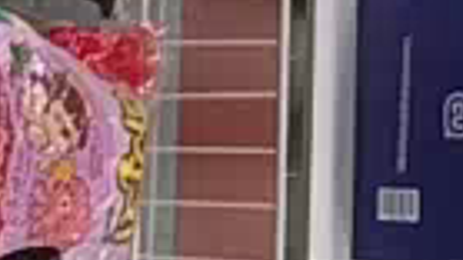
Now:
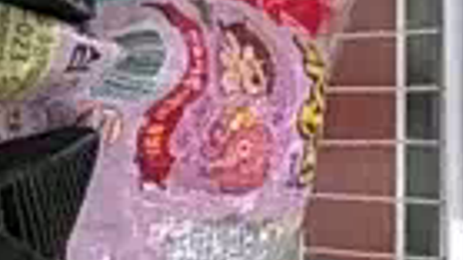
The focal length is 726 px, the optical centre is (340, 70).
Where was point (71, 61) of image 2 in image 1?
moved
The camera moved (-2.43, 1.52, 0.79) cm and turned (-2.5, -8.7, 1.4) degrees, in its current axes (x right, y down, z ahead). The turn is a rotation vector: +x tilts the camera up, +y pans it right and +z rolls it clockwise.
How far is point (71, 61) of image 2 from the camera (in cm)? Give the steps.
Match in image 1: it moved, so can't triangulate
Estimated depth ≈ 17.7 cm
